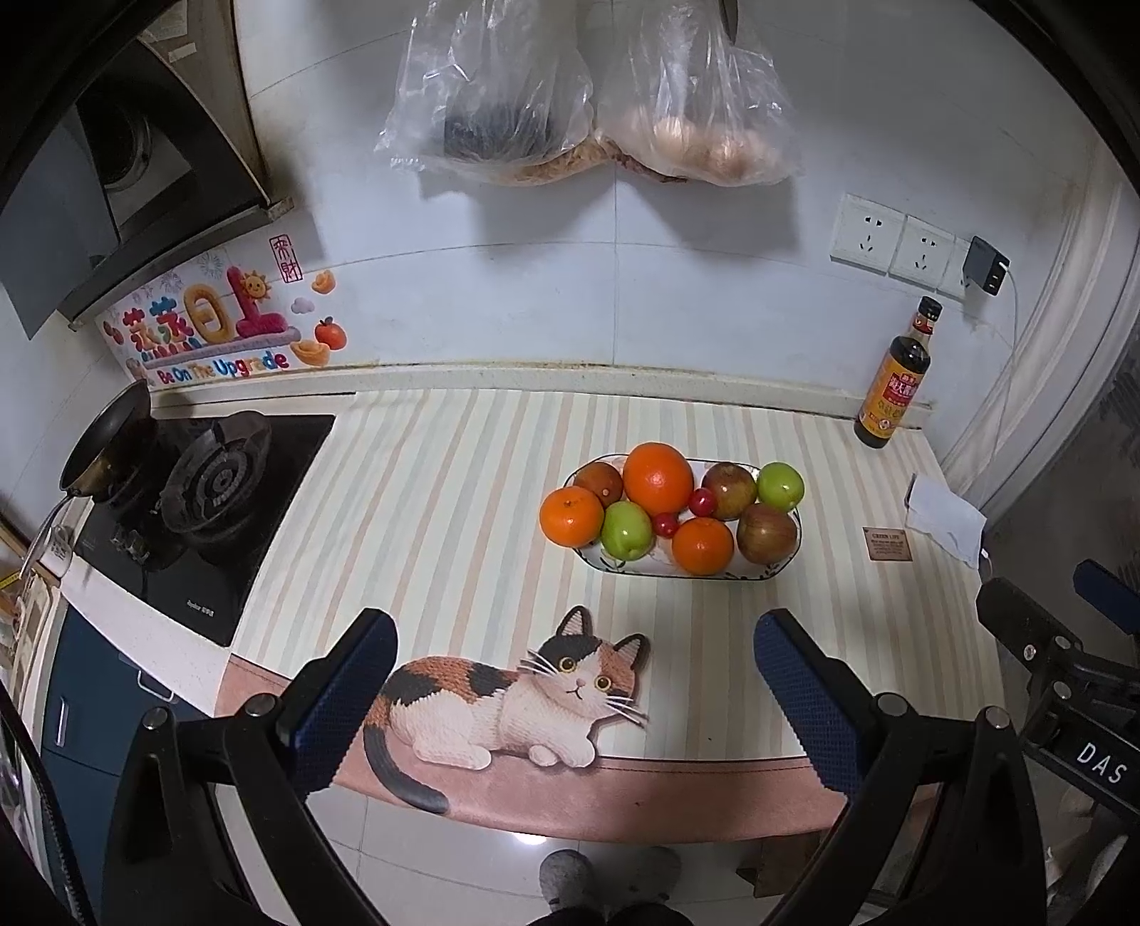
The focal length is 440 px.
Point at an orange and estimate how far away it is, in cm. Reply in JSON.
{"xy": [655, 474], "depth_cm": 44.0}
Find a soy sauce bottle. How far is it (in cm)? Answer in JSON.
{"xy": [904, 365], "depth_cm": 43.5}
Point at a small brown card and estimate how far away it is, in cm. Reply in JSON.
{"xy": [888, 545], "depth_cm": 44.8}
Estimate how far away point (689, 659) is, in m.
0.390
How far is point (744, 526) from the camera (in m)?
0.425
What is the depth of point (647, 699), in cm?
36.8
